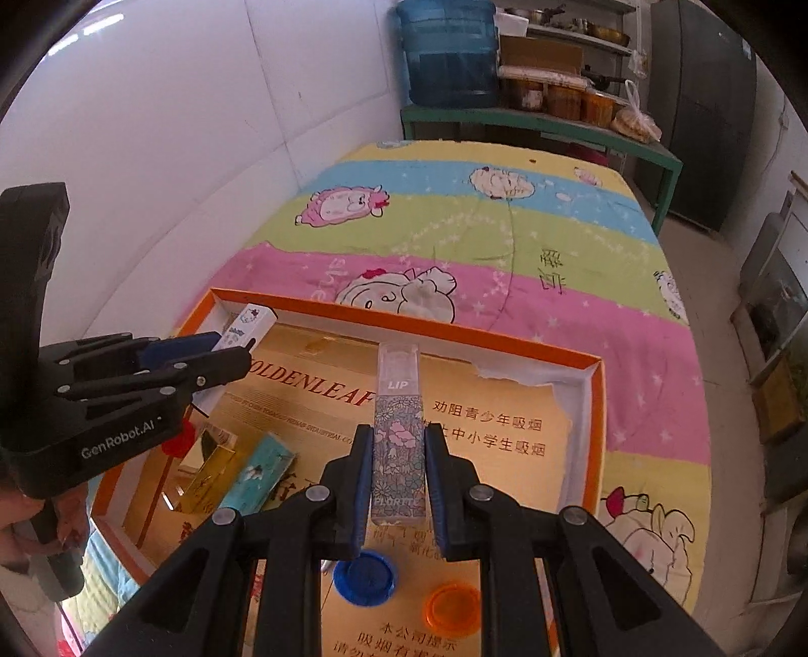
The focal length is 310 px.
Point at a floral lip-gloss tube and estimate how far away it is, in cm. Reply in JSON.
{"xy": [399, 429], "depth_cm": 11.8}
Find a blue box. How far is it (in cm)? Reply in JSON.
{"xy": [258, 473], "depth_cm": 15.2}
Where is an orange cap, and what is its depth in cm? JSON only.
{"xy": [451, 603], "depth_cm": 11.3}
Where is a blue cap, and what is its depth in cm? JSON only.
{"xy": [365, 575], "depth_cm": 12.3}
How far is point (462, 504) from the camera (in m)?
0.076
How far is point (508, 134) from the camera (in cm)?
108.4
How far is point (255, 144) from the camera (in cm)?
30.8
